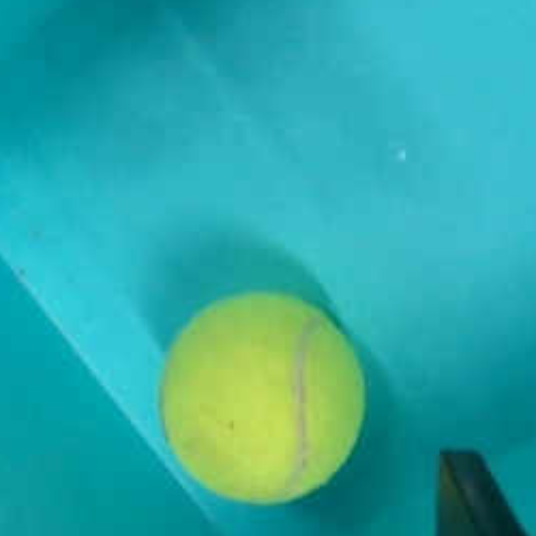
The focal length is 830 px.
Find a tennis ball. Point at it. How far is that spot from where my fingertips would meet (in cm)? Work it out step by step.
Where the fingertips would meet: at (201, 468), depth ≈ 16.4 cm
Tennis ball: at (260, 397), depth ≈ 24.5 cm
Ahead = object depth - fingertip depth = 24.5 - 16.4 = 8.1 cm
Right of the fingertips ≈ 1.2 cm
Down from the fingertips ≈ 0.9 cm
Straight-line distance = sqrt(ahead^2 + right^2 + down^2) = sqrt(8.1^2 + 1.2^2 + 0.9^2) = 8.2 cm
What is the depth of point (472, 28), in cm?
24.9
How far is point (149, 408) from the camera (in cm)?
32.1
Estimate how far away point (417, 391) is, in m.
0.287
